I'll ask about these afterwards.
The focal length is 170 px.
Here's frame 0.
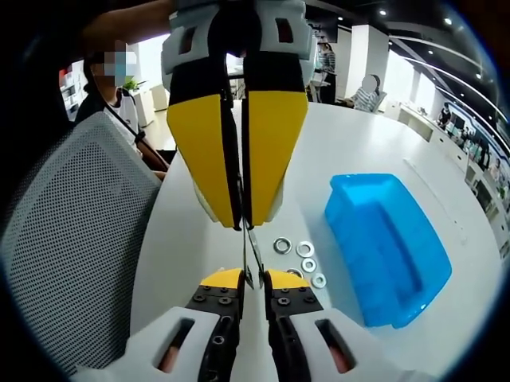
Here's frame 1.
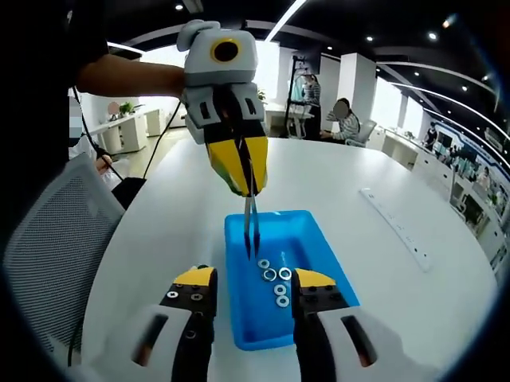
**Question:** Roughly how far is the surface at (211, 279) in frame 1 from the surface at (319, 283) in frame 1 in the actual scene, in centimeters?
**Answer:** 6.4 cm

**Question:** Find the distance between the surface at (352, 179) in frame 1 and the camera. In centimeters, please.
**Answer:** 45.8 cm

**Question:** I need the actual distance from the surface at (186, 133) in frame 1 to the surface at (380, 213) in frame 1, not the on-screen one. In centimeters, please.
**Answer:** 396.6 cm

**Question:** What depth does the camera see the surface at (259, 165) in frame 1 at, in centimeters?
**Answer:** 13.1 cm

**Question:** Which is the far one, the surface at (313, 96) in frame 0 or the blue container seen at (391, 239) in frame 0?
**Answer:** The surface at (313, 96) in frame 0

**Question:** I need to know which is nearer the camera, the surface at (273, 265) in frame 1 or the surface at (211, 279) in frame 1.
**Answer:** The surface at (211, 279) in frame 1

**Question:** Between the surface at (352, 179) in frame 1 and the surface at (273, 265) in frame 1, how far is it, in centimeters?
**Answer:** 39.4 cm

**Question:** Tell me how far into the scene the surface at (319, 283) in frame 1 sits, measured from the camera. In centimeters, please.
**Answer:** 8.3 cm

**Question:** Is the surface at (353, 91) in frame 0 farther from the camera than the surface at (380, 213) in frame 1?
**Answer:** Yep

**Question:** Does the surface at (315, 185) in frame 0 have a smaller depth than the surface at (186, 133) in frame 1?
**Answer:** Yep

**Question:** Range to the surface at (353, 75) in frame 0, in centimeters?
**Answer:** 278.6 cm

